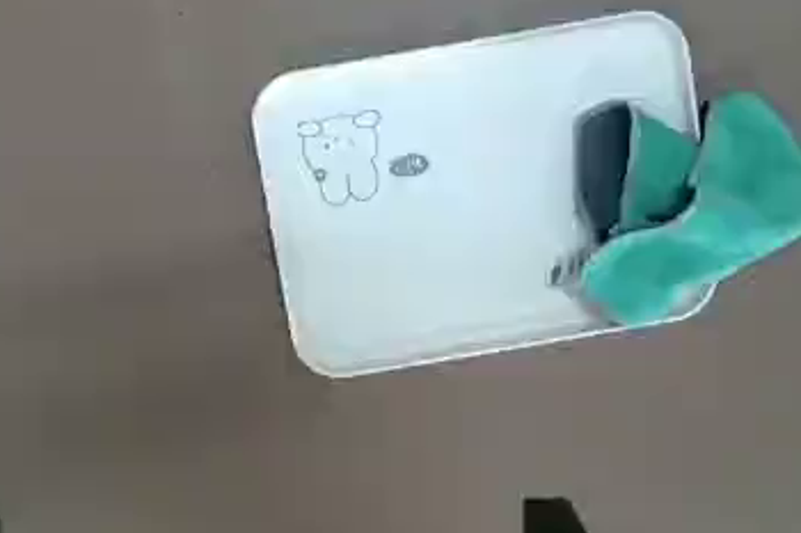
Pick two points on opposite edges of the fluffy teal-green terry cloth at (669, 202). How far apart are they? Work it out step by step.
Actual size ≈ 15.1 cm
Edges: (602, 242), (790, 132)
Apparent size = sqrt((790 - 602)^2 + (242 - 132)^2) = 218 px
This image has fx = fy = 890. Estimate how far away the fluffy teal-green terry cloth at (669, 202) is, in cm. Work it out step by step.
Distance from the camera = focal length * actual size / apparent size = 890 * 15.1 / 218 = 61.6 cm
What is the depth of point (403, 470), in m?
0.653
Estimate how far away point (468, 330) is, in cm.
64.2
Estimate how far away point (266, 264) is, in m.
0.640
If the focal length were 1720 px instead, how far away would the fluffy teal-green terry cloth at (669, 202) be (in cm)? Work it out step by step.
Distance from the camera = focal length * actual size / apparent size = 1720 * 15.1 / 218 = 119.1 cm
